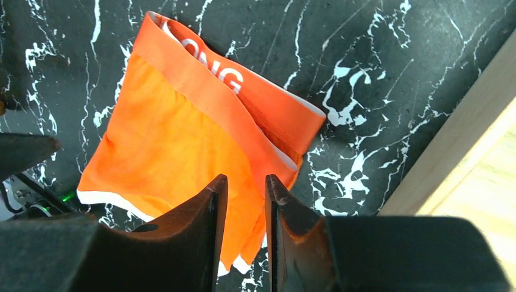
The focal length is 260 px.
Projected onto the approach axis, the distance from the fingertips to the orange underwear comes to 2.9 in.
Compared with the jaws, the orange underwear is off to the left.
